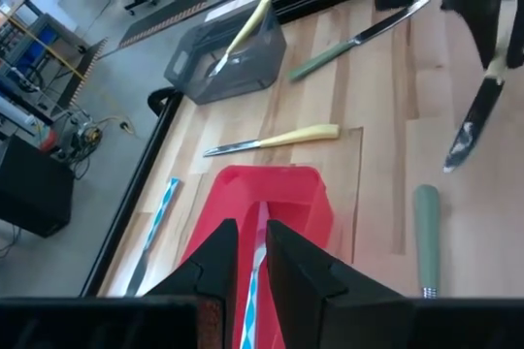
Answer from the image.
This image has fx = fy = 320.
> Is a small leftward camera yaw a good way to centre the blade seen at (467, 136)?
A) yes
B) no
B) no
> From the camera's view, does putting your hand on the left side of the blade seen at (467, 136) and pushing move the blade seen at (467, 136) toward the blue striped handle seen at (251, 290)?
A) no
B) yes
A) no
